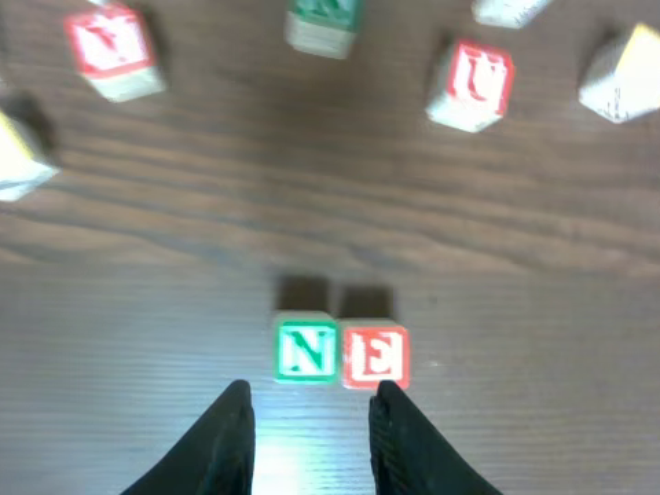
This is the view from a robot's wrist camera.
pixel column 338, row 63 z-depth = 247 mm.
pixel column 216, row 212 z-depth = 235 mm.
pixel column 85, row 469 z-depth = 221 mm.
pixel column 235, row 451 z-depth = 75 mm.
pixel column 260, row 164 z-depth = 239 mm.
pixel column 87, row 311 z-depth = 224 mm.
